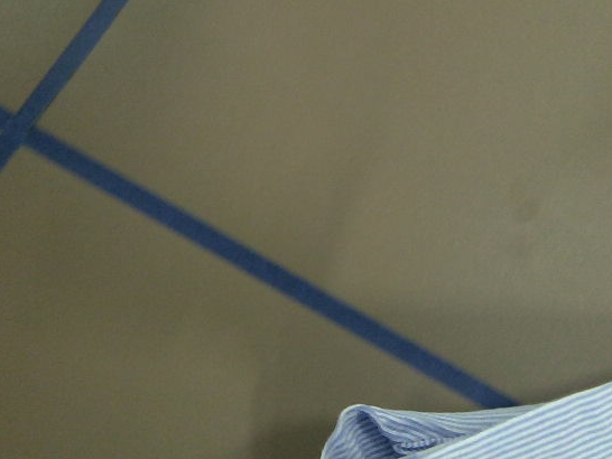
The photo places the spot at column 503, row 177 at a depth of 257 mm.
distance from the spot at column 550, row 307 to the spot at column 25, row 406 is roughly 232 mm
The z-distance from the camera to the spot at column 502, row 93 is 268 mm.
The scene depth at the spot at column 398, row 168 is 251 mm.
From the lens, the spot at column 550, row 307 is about 245 mm away.
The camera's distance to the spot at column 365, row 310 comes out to 233 mm.
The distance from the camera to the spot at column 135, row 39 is 245 mm.
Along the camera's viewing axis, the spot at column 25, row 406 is 207 mm out.
